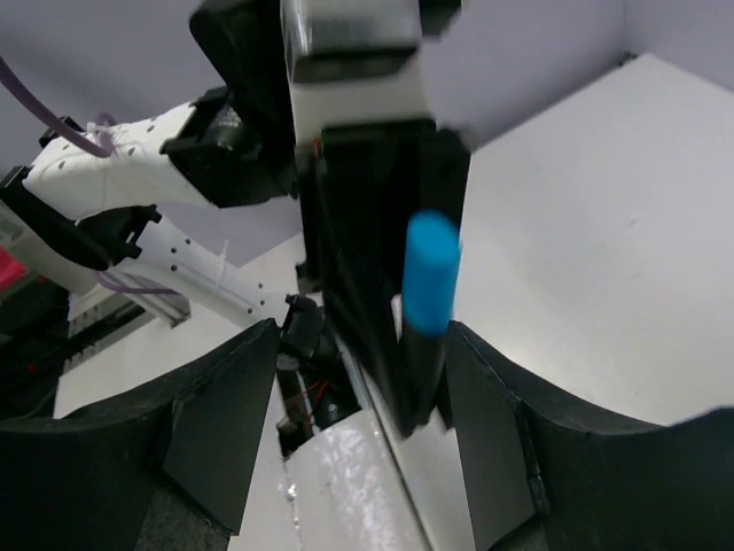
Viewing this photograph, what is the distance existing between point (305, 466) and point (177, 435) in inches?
23.23

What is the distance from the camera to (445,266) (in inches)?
5.49

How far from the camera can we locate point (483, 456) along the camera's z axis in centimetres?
9.2

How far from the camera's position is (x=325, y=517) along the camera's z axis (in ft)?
1.85

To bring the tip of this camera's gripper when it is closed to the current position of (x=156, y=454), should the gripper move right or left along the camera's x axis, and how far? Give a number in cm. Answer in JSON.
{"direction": "left", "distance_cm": 2.9}

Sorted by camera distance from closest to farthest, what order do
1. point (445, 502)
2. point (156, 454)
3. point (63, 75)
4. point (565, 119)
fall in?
point (156, 454) < point (445, 502) < point (63, 75) < point (565, 119)

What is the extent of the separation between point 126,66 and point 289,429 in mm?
549

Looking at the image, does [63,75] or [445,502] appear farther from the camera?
[63,75]

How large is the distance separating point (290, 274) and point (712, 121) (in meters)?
0.73

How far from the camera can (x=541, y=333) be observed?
59.1cm

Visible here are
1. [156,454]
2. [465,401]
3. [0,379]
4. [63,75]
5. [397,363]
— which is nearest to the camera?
[156,454]

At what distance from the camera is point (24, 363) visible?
8.073ft

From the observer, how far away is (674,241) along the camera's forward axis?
1.943 ft

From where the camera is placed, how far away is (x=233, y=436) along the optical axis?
10.5 centimetres

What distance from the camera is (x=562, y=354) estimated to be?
566mm

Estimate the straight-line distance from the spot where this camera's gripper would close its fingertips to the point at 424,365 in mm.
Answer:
39

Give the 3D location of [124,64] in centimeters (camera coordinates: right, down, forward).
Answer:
(-33.5, -27.5, 59.0)

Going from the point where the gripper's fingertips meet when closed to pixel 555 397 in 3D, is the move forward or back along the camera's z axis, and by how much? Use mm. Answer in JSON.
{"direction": "back", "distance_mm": 66}

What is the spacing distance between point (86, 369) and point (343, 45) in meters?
1.00

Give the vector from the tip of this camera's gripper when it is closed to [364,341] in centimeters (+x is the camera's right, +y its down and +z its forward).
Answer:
(0.0, 1.1, 4.9)

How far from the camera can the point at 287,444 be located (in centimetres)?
64.9

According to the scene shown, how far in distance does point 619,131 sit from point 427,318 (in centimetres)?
73.6

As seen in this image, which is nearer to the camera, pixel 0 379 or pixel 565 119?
pixel 565 119

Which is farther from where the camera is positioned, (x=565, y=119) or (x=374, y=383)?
(x=565, y=119)

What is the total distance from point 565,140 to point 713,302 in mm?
362

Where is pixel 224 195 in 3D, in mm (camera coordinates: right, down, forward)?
(-104, -52, 305)

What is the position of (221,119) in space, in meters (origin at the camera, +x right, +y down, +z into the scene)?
(-0.096, -0.094, 0.278)
